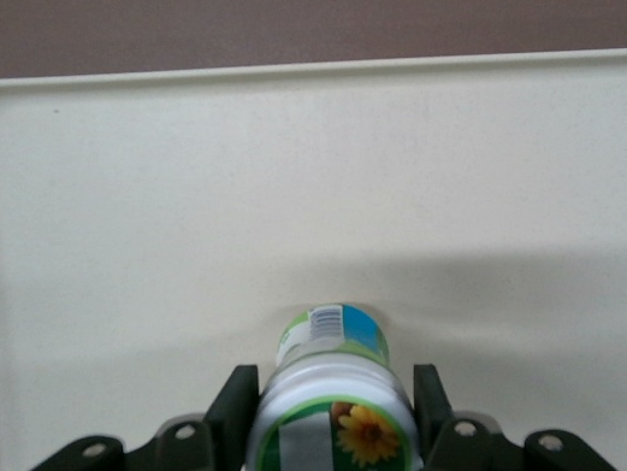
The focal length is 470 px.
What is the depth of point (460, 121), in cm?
22.8
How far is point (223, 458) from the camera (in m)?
0.112
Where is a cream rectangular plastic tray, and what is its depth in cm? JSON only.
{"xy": [531, 212], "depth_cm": 23.0}
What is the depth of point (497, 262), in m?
0.232
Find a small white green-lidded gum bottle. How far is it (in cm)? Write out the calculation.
Position in the image: (332, 437)
Edge pixels: (259, 407), (410, 407)
Span in pixels = 410 - 259 = 151 px
Real span ≈ 4.5 cm
Distance = focal length * real span / span in pixels = 470 * 4.5 / 151 = 14.0 cm
